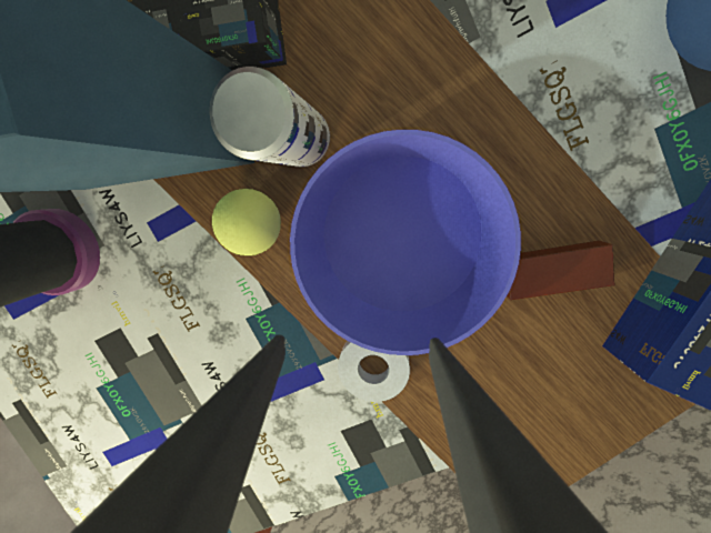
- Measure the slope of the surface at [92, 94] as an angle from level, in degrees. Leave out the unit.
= 90
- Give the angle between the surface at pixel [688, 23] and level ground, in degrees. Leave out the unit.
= 90
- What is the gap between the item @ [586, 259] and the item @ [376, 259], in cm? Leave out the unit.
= 1
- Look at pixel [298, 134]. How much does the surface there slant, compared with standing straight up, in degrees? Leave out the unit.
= 0
